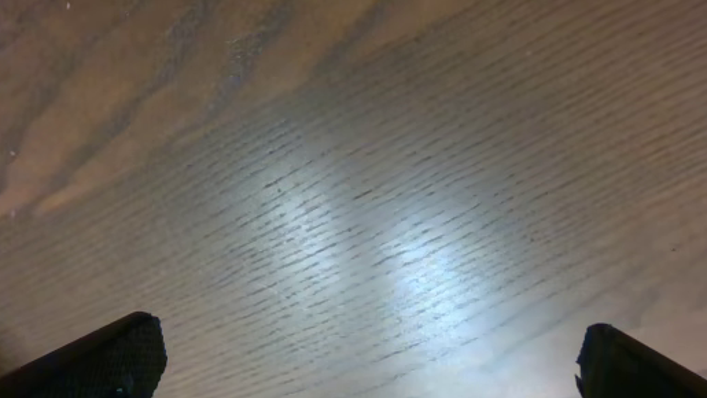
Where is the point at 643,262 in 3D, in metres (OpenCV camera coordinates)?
(0.132, 0.029, 0.198)

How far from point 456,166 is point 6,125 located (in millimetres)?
182

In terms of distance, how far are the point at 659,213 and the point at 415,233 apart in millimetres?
105

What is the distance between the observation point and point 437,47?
0.159 m

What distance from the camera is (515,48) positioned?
0.157 m

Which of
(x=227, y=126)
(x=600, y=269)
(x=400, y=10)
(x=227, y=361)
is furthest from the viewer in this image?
(x=227, y=361)

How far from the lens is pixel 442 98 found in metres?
0.167

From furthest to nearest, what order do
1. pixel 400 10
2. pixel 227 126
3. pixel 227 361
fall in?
pixel 227 361, pixel 227 126, pixel 400 10

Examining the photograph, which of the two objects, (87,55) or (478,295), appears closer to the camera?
(87,55)

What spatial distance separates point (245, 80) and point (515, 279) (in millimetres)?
147

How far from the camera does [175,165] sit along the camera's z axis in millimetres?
186

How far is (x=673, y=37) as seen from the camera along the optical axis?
153mm

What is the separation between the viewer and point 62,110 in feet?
0.582

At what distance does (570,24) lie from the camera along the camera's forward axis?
0.500 feet

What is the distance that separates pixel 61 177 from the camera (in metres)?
0.192

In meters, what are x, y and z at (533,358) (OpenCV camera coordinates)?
(0.094, 0.083, 0.230)

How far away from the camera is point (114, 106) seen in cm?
17.5

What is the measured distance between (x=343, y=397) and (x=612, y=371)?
0.632 feet

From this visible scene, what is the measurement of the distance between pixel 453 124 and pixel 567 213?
6.6 centimetres

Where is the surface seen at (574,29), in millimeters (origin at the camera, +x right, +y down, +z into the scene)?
(78, -60, 153)

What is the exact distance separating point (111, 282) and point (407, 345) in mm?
148

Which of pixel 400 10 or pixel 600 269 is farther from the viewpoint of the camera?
pixel 600 269

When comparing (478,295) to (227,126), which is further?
(478,295)
